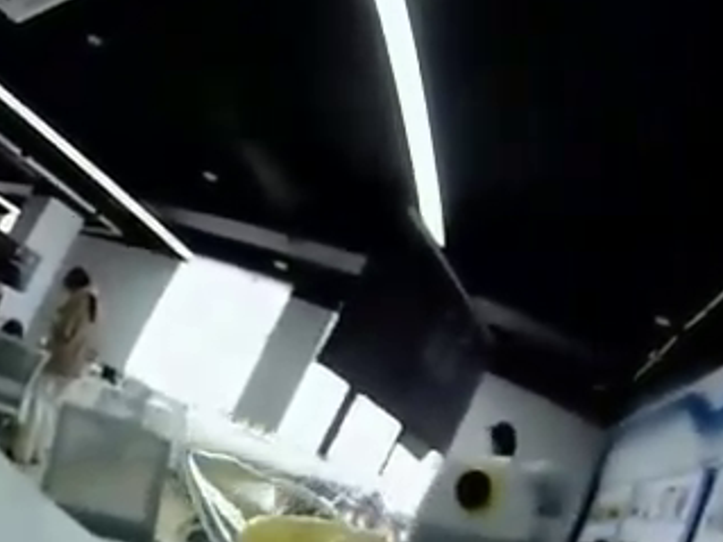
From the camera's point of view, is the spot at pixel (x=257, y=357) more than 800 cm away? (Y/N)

N

